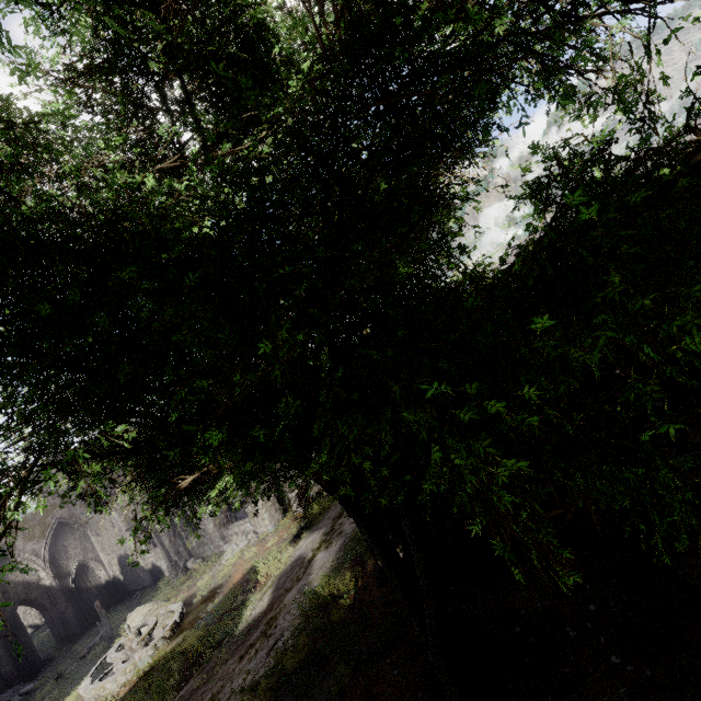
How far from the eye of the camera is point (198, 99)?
192 inches

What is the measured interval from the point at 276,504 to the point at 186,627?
286 inches

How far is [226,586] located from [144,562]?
15.4 meters

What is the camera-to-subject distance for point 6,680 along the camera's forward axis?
22281 millimetres

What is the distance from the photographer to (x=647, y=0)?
2.09 meters

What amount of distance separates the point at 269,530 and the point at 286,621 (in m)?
9.36

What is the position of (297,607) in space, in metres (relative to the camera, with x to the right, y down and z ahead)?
(-1.73, 8.37, 11.42)

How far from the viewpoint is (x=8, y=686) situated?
22219mm

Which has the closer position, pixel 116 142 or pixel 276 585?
pixel 116 142

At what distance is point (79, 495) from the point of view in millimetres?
4934

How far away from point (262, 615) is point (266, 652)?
2.21 metres

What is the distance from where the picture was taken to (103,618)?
61.9ft

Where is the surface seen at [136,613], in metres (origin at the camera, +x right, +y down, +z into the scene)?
(-11.26, 13.86, 18.44)

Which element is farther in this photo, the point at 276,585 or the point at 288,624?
the point at 276,585

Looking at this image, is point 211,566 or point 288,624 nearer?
point 288,624

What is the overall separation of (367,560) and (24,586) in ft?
95.1

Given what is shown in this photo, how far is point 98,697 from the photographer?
13.6 metres

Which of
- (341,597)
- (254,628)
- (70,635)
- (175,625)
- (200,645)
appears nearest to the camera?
(341,597)

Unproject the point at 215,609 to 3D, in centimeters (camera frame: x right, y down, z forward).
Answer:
(-575, 1101, 1489)

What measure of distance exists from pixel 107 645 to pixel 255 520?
9880 mm

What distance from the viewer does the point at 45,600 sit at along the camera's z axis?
84.8 feet

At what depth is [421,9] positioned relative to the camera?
2.24m

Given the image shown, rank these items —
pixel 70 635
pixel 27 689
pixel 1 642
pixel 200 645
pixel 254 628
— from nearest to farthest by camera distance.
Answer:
pixel 254 628
pixel 200 645
pixel 27 689
pixel 1 642
pixel 70 635
